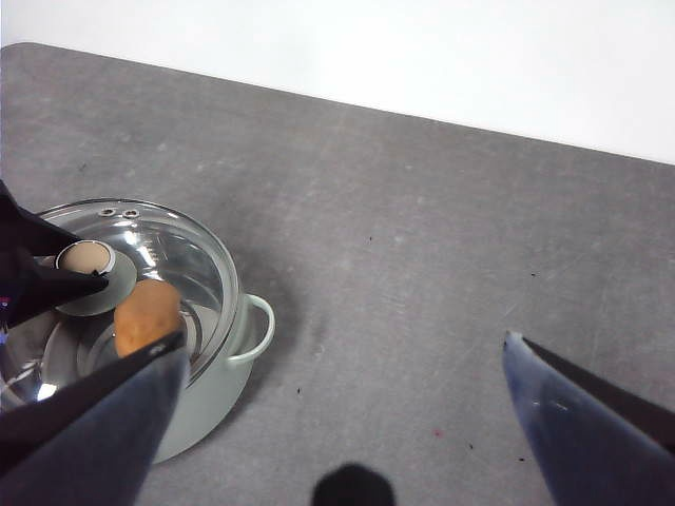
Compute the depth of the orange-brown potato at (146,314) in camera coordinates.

From where the picture was taken, the orange-brown potato at (146,314) is about 46.5 centimetres away.

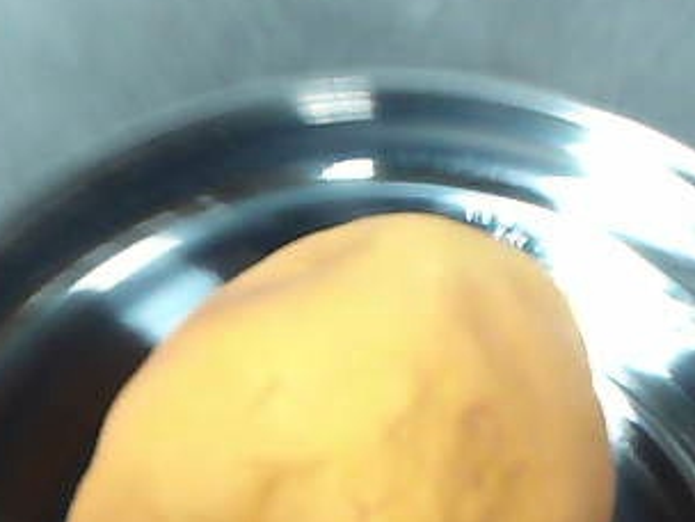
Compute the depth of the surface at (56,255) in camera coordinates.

From where the picture was taken, the surface at (56,255) is about 24.4 centimetres away.

